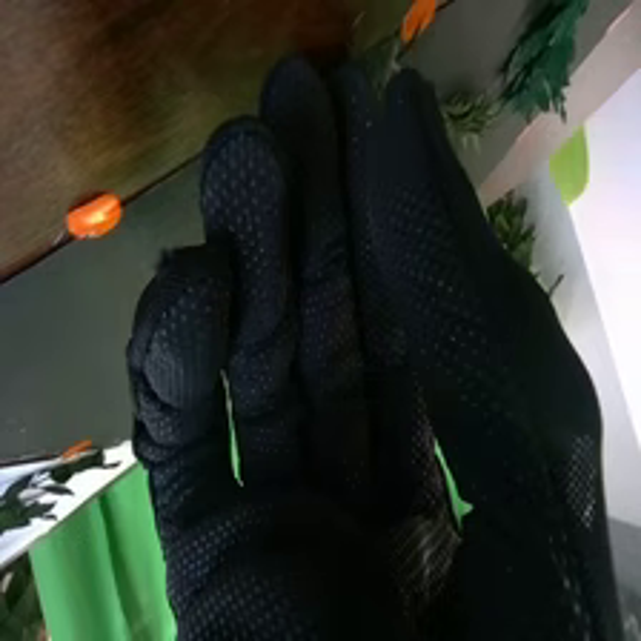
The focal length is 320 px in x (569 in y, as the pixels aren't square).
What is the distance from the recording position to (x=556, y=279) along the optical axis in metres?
2.589

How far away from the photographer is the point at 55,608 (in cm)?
113.6

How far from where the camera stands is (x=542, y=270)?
2666 mm

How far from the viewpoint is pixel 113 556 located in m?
1.204

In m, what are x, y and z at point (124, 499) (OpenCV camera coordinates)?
(-0.767, 0.392, 1.235)

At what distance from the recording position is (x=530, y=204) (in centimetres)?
271.4

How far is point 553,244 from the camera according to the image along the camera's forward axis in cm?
259.0

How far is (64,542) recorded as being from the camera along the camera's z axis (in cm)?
116.4

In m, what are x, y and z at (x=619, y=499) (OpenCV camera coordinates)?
(2.221, 0.765, 2.409)

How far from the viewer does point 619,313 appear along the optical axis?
2.308 meters

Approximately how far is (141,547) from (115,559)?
0.291 feet

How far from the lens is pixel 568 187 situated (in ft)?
8.227

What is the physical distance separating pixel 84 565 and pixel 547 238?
10.485 ft

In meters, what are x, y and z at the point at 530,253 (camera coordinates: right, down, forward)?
(1.751, -0.310, 2.712)
